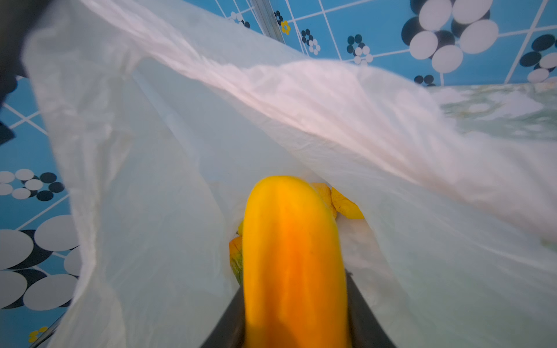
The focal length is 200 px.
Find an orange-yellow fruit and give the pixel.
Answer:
(289, 256)

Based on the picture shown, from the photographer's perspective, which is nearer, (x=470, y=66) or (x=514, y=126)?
(x=514, y=126)

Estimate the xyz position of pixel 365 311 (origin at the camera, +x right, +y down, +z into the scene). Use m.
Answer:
(0.025, 0.047, 0.068)

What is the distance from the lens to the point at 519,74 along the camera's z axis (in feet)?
1.207

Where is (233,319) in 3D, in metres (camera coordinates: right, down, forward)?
(-0.021, 0.048, 0.066)

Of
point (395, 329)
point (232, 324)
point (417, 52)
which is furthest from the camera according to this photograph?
point (417, 52)

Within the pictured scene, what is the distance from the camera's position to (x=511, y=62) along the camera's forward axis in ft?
1.196

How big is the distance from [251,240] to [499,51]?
1.803 ft

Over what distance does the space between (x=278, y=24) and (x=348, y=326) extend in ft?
2.437

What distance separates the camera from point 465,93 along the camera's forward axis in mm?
387

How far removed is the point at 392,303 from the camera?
226mm

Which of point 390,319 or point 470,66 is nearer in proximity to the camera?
point 390,319

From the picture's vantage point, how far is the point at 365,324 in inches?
2.49

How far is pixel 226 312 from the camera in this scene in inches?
2.71

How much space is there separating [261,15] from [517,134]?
667 mm

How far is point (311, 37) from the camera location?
58.6 centimetres

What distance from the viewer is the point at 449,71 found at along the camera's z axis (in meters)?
0.433

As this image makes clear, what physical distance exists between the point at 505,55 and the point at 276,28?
0.572 metres
